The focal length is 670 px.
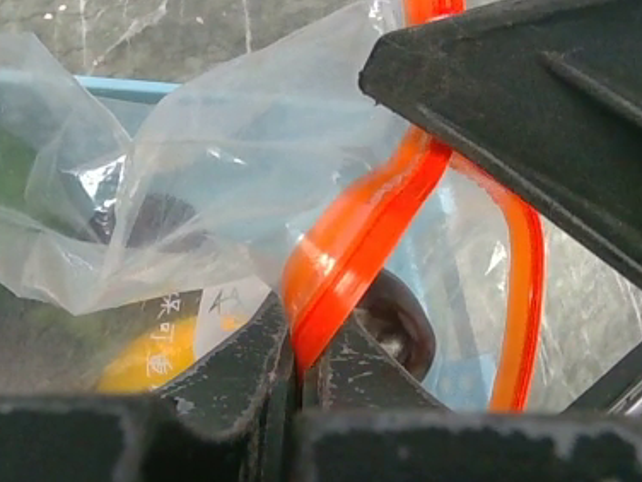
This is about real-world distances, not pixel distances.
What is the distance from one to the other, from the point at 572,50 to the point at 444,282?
277 millimetres

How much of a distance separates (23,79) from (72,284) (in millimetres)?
97

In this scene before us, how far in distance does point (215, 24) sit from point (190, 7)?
1.9 cm

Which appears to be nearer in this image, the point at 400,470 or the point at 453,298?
the point at 400,470

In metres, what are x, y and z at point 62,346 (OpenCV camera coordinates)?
(-0.116, 0.047, 0.307)

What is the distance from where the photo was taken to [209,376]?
0.10 metres

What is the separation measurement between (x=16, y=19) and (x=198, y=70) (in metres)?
0.10

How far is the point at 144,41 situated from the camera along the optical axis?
0.40m

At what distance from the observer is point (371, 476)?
0.113 ft

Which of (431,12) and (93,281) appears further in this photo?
(93,281)

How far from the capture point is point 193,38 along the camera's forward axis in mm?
418

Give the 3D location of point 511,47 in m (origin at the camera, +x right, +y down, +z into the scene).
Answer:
(0.036, -0.036, 0.123)

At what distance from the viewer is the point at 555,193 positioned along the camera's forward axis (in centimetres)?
12.5

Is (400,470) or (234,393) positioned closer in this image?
(400,470)

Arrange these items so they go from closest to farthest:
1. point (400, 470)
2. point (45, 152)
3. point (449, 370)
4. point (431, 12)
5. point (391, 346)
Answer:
point (400, 470) → point (431, 12) → point (391, 346) → point (45, 152) → point (449, 370)

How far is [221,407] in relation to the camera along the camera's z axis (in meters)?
0.09

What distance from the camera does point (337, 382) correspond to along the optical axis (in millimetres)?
96

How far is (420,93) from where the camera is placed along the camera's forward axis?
0.13 meters

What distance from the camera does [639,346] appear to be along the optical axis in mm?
570

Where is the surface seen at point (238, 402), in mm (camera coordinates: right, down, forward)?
(-10, 20, 87)

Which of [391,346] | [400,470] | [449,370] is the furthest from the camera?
[449,370]
